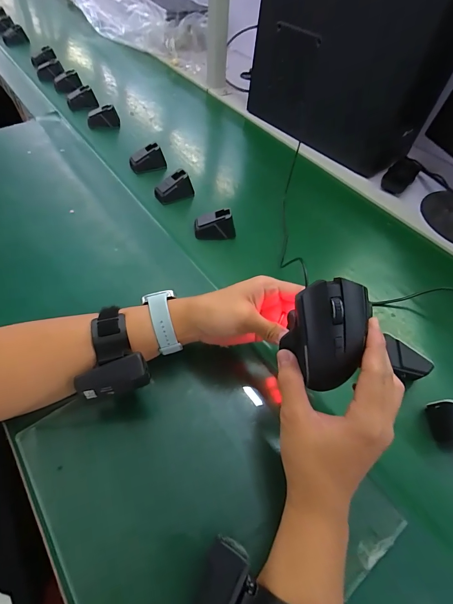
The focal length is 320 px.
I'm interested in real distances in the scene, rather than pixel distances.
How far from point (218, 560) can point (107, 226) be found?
48.1 cm

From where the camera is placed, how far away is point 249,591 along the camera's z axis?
0.778ft

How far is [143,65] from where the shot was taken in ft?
3.527

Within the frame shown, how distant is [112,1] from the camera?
3.744 ft

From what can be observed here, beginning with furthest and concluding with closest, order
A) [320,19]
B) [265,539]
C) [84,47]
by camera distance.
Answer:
[84,47], [320,19], [265,539]

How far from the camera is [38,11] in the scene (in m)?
1.490

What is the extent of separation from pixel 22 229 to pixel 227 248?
0.344m

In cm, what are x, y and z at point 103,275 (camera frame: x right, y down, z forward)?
(-18.3, -4.0, 48.4)

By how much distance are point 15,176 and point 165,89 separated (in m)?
0.636

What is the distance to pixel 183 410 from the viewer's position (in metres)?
0.369

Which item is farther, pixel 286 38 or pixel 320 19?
pixel 286 38

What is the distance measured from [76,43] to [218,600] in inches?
65.18

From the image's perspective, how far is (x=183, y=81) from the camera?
3.197 ft

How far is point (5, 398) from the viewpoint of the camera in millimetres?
326

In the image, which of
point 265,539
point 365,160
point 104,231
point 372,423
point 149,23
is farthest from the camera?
point 149,23

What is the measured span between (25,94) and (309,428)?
1048 mm

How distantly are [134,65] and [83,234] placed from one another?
0.914m

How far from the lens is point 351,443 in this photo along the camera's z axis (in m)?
0.247

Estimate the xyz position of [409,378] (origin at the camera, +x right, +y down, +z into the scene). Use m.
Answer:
(0.233, 0.098, 0.414)

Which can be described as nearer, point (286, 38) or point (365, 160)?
point (286, 38)

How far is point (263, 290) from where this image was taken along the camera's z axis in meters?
0.348

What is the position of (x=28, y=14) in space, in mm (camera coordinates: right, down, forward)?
(-945, -1369, 1545)
